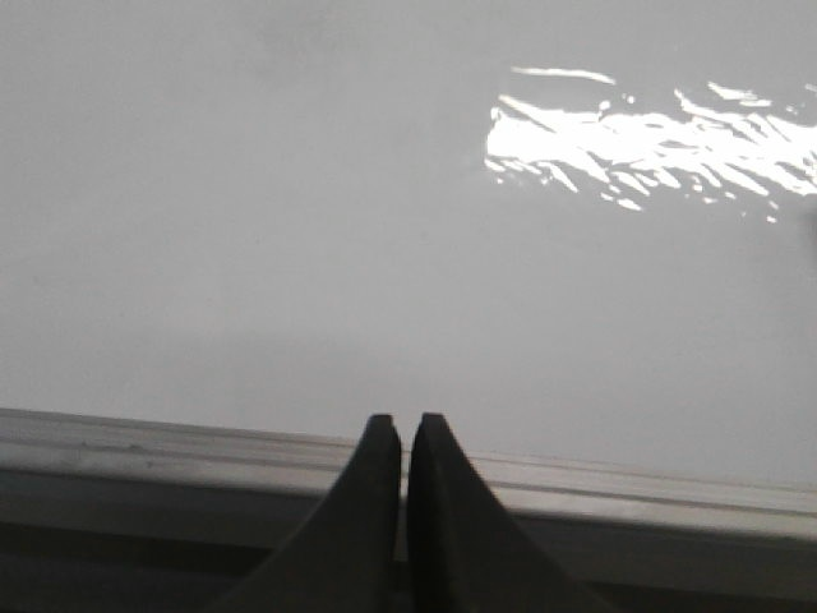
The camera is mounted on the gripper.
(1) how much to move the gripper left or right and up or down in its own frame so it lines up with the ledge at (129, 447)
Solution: Move 95 millimetres left and 59 millimetres down.
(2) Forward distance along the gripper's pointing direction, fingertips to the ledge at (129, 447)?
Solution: Roughly 89 millimetres.
